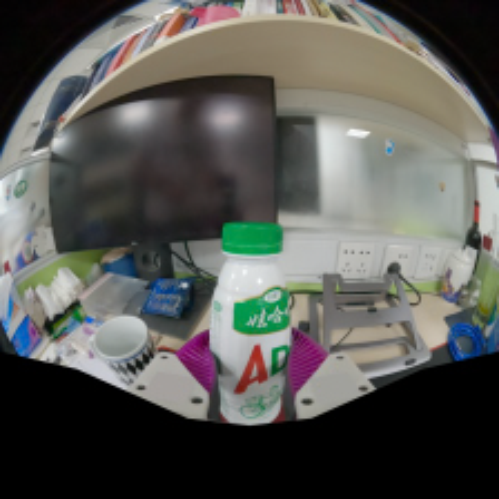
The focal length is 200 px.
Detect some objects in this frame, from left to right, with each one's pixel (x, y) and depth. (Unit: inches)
- white patterned mug: [123, 344]; 7.6 in
- blue snack packet: [172, 297]; 14.2 in
- black monitor: [181, 159]; 11.9 in
- white power socket: [355, 259]; 15.2 in
- gray laptop stand: [364, 301]; 12.9 in
- white power socket: [404, 255]; 13.8 in

